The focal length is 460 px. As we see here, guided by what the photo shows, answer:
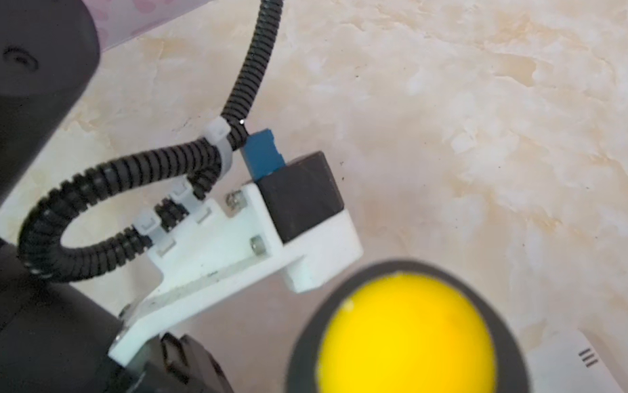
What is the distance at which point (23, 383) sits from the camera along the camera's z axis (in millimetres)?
144

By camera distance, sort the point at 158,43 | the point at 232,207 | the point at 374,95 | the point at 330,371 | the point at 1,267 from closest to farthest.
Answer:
the point at 330,371, the point at 1,267, the point at 232,207, the point at 374,95, the point at 158,43

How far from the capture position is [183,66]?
411 mm

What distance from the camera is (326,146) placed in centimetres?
32.2

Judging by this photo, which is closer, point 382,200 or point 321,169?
point 321,169

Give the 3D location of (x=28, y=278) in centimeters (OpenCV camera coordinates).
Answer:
(-8.4, 2.1, 15.8)

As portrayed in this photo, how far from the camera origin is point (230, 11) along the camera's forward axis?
443 millimetres

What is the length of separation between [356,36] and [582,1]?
195 millimetres

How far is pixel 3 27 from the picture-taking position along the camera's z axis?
0.342ft

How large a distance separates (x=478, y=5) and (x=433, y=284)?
361 millimetres

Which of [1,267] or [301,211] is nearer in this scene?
[1,267]

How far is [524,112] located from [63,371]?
276 millimetres

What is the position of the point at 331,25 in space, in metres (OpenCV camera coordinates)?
(0.017, -0.143, 0.396)

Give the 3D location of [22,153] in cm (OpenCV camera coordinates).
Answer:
(-6.3, -1.0, 11.3)

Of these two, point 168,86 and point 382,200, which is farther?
point 168,86

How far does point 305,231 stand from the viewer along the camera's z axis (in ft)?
0.598

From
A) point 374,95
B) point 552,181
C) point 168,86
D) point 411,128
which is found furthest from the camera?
point 168,86

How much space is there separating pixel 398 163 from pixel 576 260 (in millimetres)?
120

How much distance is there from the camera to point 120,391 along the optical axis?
143 millimetres

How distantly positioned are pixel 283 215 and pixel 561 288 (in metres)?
0.157

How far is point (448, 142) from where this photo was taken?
297 millimetres

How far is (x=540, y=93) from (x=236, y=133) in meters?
0.229

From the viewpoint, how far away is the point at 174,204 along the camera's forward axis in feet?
0.576
